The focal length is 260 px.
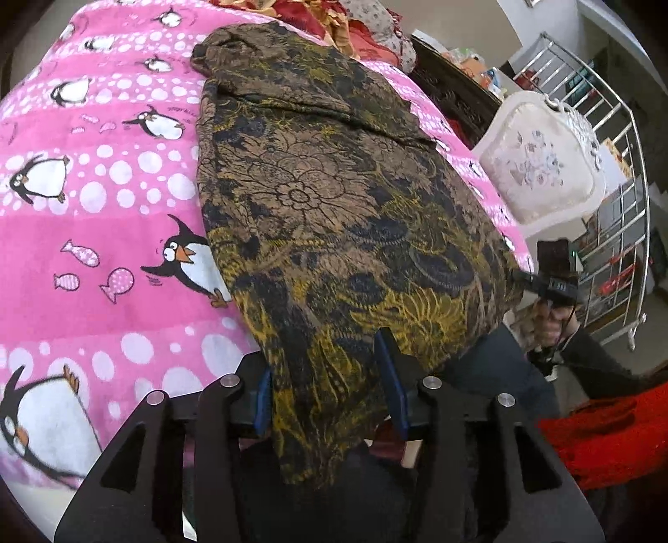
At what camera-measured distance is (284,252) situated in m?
0.162

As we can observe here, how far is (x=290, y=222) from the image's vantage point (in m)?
0.179

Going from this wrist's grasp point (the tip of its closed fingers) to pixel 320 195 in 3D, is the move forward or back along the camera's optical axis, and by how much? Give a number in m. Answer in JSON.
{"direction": "forward", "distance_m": 0.080}

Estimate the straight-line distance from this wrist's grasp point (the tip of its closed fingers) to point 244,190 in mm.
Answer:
120

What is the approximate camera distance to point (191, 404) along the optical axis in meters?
0.068

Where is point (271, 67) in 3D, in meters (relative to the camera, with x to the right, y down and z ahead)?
(-0.088, -0.292, 0.274)

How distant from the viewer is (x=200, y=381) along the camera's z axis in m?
0.100

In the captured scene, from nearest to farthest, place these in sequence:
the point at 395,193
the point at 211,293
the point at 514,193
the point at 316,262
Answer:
the point at 211,293 → the point at 316,262 → the point at 395,193 → the point at 514,193

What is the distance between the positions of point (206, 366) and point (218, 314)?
0.028 m

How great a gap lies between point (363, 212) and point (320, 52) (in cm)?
38.2

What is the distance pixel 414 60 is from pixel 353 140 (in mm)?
1321

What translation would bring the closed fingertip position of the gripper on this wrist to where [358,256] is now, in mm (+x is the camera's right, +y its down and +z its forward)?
(20, -46, 60)

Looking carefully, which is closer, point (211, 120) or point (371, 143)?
point (211, 120)

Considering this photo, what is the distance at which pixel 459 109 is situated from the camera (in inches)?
43.49

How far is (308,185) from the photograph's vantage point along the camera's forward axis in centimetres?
21.1

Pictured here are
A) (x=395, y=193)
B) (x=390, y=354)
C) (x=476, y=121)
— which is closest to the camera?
(x=390, y=354)

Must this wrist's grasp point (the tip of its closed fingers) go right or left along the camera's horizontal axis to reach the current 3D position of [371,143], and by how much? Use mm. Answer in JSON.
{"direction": "right", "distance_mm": 54}

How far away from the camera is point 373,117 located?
14.16 inches

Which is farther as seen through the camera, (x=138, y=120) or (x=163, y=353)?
(x=138, y=120)

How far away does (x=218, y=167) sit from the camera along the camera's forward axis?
17.0 centimetres

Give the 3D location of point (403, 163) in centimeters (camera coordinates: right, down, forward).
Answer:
(10.2, -15.6, 33.8)

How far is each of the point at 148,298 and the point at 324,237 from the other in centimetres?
12.5

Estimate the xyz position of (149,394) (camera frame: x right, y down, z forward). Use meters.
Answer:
(-0.062, 0.041, 0.063)

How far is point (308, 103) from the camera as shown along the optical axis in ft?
0.901

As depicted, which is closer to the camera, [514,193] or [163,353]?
[163,353]

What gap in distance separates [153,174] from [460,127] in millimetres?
1453

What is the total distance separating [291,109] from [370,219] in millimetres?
168
